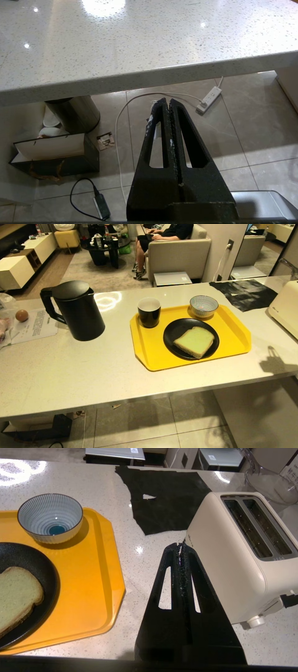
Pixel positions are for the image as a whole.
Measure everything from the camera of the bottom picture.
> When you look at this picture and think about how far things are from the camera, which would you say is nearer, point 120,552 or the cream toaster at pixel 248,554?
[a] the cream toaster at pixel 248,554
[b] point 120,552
a
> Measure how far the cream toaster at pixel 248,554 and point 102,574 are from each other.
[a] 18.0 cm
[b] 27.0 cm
b
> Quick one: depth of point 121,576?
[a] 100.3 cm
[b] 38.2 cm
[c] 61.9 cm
b
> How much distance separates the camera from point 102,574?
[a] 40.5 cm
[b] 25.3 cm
a
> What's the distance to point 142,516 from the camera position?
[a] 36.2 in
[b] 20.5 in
b
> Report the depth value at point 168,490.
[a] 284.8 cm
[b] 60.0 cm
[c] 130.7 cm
b
